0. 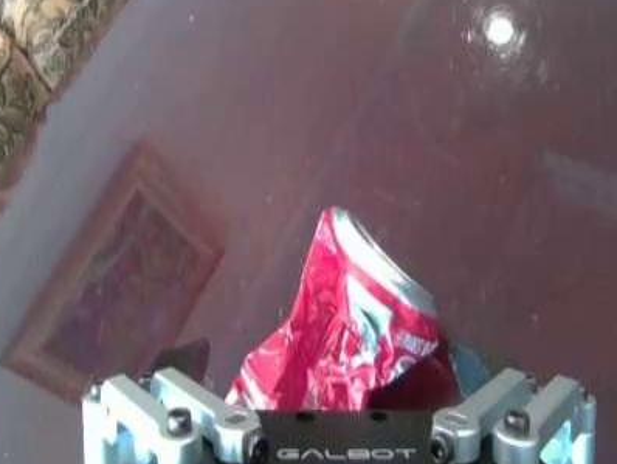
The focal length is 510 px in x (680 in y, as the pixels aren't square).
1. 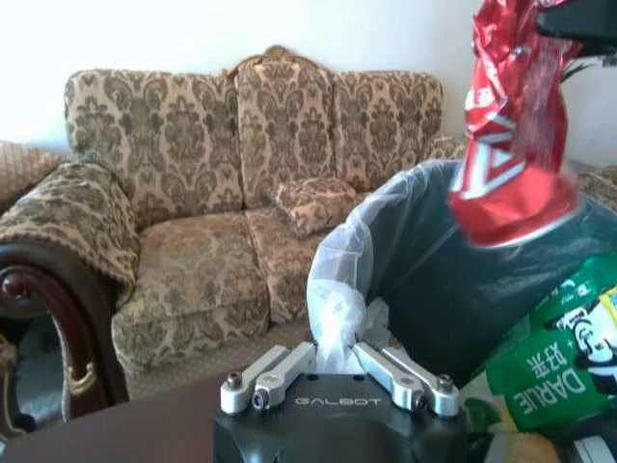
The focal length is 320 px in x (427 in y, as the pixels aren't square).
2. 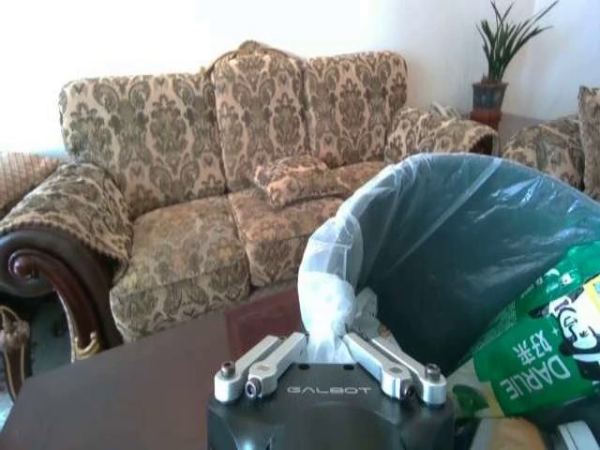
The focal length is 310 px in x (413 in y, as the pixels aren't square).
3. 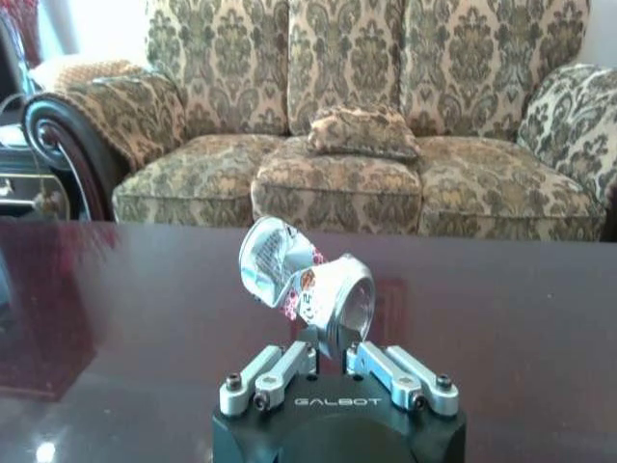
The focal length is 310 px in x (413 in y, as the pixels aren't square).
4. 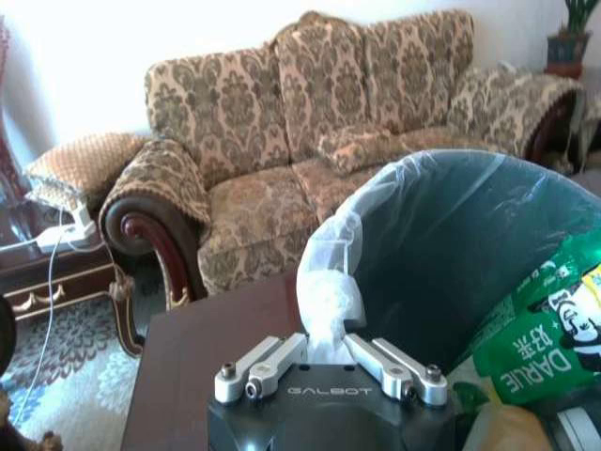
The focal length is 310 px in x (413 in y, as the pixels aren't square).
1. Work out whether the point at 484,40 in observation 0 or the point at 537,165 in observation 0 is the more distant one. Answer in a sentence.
As for the point at 484,40 in observation 0 and the point at 537,165 in observation 0, the farther away is the point at 484,40 in observation 0.
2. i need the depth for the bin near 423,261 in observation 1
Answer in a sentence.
From the lens, the bin near 423,261 in observation 1 is about 28 cm away.
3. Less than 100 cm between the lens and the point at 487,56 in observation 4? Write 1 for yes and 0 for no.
0
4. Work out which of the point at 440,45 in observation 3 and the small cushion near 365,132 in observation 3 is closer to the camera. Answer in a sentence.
When the point at 440,45 in observation 3 and the small cushion near 365,132 in observation 3 are compared by distance to the camera, the closer is the small cushion near 365,132 in observation 3.
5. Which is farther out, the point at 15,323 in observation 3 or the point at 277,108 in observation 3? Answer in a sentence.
Depth comparison of the point at 15,323 in observation 3 and the point at 277,108 in observation 3: the farther is the point at 277,108 in observation 3.
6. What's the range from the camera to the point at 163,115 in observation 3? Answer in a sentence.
The point at 163,115 in observation 3 has a depth from the camera of 147 cm.
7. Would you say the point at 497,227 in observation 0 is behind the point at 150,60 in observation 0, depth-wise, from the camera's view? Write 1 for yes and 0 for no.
0
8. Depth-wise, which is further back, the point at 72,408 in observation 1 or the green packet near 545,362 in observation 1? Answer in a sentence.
Comparing the green packet near 545,362 in observation 1 and the point at 72,408 in observation 1, the more distant object is the point at 72,408 in observation 1.
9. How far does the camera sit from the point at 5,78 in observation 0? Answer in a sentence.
The point at 5,78 in observation 0 has a depth from the camera of 81 cm.
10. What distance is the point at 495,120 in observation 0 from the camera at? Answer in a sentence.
The camera sees the point at 495,120 in observation 0 at a depth of 28 cm.
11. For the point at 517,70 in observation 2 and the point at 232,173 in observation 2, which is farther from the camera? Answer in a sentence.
Looking at the point at 517,70 in observation 2 and the point at 232,173 in observation 2, the one further back is the point at 517,70 in observation 2.
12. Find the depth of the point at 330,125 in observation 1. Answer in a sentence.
The scene depth at the point at 330,125 in observation 1 is 178 cm.
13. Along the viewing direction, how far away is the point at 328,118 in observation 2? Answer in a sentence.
The scene depth at the point at 328,118 in observation 2 is 192 cm.
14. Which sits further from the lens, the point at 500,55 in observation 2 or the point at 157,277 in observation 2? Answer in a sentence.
Measured from the camera, the farther of the point at 157,277 in observation 2 and the point at 500,55 in observation 2 is the point at 500,55 in observation 2.
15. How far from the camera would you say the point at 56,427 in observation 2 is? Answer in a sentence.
The point at 56,427 in observation 2 appears at a camera distance of 65 cm.
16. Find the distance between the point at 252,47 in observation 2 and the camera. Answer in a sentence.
The camera is separated from the point at 252,47 in observation 2 by 186 cm.
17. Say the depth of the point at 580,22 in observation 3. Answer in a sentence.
The depth of the point at 580,22 in observation 3 is 131 cm.
